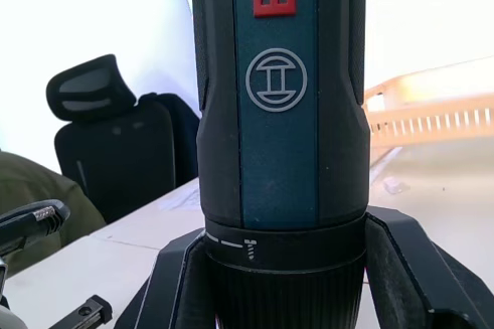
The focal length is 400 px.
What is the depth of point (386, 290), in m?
0.08
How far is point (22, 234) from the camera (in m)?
0.15
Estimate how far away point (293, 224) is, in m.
0.08
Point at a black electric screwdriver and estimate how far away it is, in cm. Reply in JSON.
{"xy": [284, 135], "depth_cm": 7.4}
